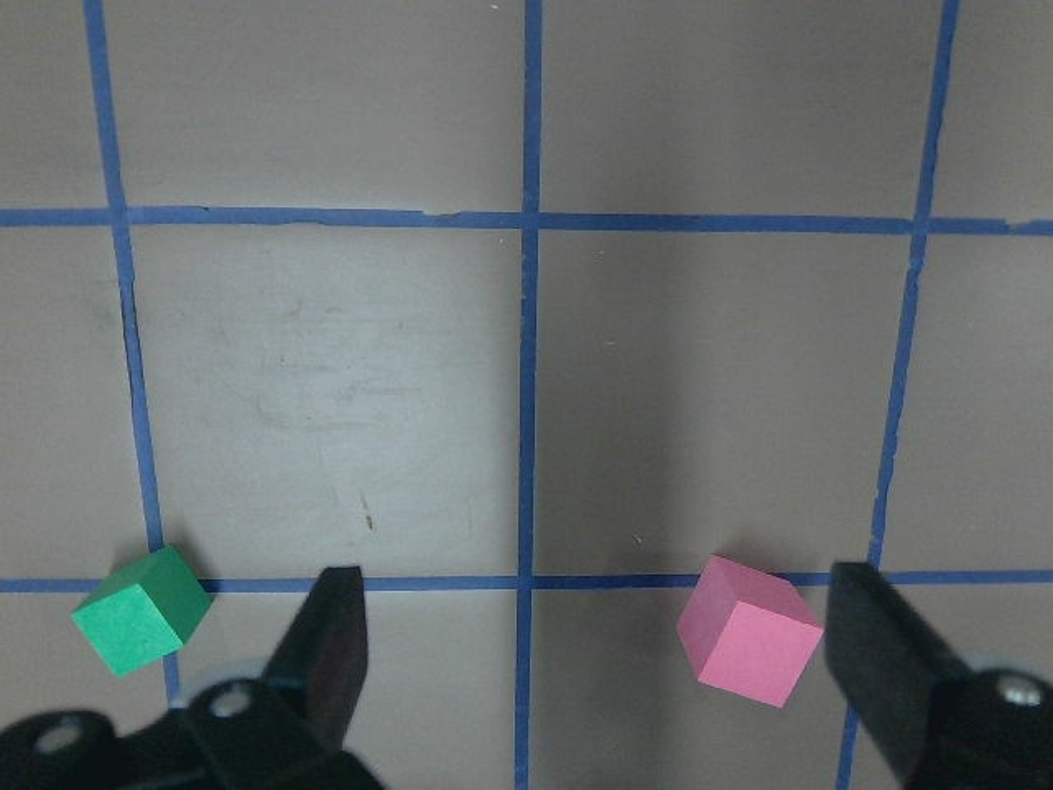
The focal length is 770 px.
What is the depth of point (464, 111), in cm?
44.0
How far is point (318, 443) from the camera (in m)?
0.487
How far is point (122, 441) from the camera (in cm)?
48.1
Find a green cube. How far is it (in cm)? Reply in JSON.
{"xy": [140, 616], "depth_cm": 45.8}
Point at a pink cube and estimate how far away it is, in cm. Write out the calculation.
Location: (751, 634)
Edges: (687, 603), (806, 662)
Apparent size = √((806 - 687)² + (662 - 603)²) = 133 px
Physical size ≈ 8.2 cm
Distance from the camera = focal length × physical size / apparent size = 770 × 8.2 / 133 = 47.5 cm
